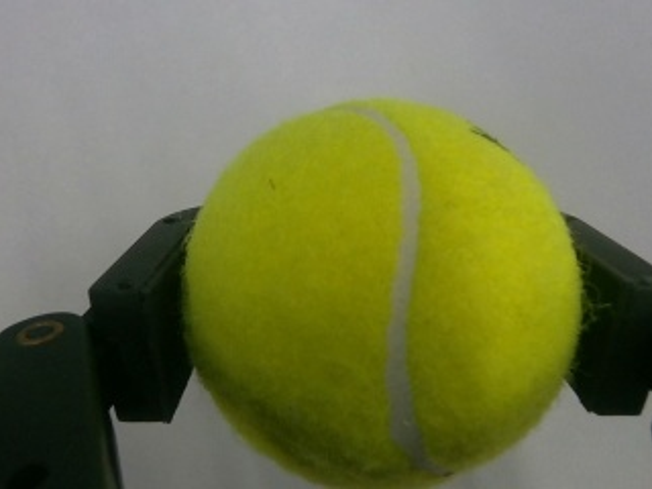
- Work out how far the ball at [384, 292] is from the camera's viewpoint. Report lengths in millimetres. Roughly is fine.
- Roughly 59 mm.
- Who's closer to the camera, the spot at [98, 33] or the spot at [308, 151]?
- The spot at [308, 151].
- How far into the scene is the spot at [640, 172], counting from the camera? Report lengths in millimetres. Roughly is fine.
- Roughly 147 mm.
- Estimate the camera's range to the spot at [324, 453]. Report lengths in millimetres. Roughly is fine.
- Roughly 63 mm.
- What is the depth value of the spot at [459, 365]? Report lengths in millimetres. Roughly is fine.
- Roughly 59 mm.
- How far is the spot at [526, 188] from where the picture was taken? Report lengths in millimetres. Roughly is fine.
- Roughly 68 mm.
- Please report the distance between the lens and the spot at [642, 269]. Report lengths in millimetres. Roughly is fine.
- Roughly 75 mm.
